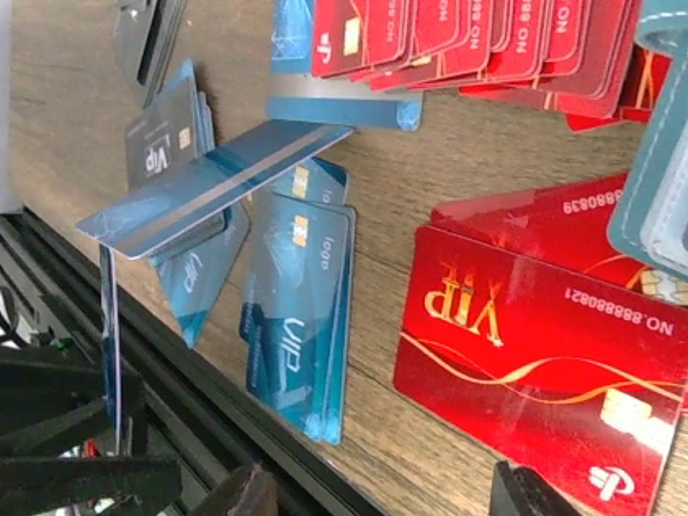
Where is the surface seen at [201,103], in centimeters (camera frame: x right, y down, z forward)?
(-6.4, -7.0, 29.4)

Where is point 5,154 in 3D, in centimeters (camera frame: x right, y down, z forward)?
(-33.7, -10.3, 64.9)

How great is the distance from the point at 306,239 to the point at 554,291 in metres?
0.105

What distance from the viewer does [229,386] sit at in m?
0.292

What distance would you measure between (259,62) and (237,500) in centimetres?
21.4

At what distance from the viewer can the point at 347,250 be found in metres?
0.220

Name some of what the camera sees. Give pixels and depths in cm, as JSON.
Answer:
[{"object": "red card", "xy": [548, 374], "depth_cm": 15.8}]

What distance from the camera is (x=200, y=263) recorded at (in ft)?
1.002

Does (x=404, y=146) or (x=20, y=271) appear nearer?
(x=404, y=146)

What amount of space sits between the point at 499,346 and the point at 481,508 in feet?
0.160

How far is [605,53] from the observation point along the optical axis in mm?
137

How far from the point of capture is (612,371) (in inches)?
5.70

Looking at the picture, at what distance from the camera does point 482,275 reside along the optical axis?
174 millimetres

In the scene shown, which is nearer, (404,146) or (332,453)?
(404,146)

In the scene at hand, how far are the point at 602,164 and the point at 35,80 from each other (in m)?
0.491

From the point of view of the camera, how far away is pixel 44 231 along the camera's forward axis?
0.559 metres

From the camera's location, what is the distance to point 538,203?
16.1cm

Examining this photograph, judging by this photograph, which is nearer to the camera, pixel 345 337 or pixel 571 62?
pixel 571 62
